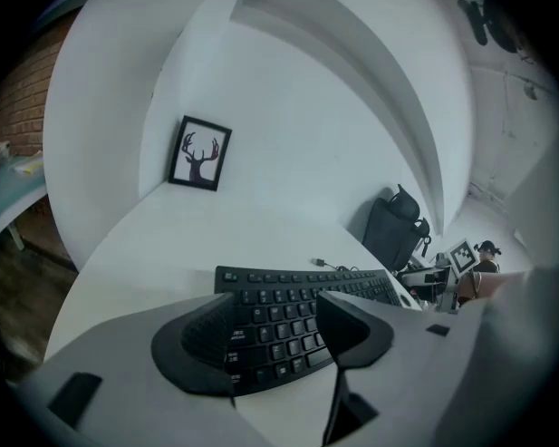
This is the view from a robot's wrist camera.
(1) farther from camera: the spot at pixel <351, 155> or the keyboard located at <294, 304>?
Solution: spot at pixel <351, 155>
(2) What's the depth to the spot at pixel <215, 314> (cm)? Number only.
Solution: 6
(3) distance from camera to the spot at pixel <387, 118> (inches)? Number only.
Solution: 19
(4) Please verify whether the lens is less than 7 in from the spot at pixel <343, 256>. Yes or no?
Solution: no
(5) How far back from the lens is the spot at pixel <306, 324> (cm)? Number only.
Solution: 14
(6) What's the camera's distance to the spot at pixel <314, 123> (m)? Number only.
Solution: 0.43
